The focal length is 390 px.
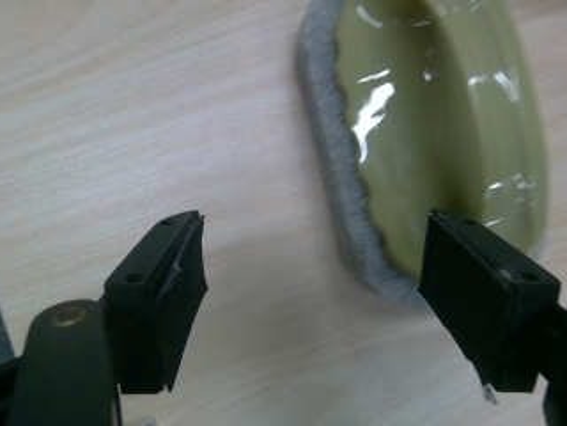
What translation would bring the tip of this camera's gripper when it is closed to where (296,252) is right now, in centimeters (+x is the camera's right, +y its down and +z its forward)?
(-0.2, 0.9, 4.6)

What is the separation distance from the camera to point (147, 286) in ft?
0.227

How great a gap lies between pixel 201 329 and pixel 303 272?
0.047 m

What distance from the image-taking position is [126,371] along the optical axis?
2.79 inches

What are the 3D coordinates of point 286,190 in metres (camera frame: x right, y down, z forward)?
(0.001, -0.009, 0.159)

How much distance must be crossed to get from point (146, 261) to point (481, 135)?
0.103 metres

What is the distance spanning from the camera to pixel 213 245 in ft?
0.508

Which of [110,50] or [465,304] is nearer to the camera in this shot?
[465,304]

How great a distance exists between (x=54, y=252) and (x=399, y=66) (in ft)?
0.474

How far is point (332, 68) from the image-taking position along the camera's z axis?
138 millimetres

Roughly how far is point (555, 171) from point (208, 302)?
0.165 m

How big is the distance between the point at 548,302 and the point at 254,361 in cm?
11.5

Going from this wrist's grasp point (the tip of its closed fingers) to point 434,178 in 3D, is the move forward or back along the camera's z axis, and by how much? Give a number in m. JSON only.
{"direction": "forward", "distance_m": 0.018}

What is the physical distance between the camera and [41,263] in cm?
14.5

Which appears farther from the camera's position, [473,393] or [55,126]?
[473,393]

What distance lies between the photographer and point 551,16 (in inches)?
6.94

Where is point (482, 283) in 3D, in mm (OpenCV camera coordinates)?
(40, 14, 77)

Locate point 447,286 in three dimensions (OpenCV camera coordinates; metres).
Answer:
(0.038, 0.017, 0.089)

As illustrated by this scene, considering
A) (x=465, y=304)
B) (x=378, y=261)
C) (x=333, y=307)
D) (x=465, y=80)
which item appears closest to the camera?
(x=465, y=304)

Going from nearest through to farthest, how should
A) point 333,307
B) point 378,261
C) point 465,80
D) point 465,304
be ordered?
1. point 465,304
2. point 465,80
3. point 378,261
4. point 333,307

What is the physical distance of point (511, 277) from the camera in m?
0.071

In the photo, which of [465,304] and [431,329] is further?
[431,329]

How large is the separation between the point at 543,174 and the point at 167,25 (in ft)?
0.484

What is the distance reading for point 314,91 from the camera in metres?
0.139

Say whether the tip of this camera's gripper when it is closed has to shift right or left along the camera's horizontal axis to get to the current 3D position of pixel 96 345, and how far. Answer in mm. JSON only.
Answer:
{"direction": "left", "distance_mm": 37}

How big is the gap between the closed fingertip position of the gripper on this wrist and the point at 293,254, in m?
0.047

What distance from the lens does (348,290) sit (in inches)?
6.40
